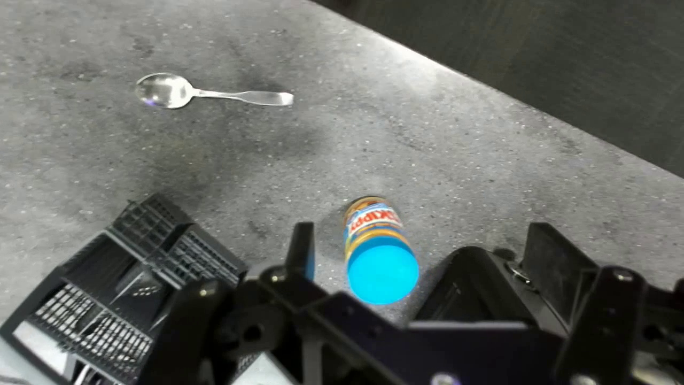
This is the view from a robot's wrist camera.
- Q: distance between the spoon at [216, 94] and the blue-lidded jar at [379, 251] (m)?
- 0.259 m
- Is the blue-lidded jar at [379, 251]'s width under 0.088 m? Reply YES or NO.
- YES
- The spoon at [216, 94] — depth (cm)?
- 45.4 cm
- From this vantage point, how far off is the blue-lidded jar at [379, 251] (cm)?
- 38.9 cm
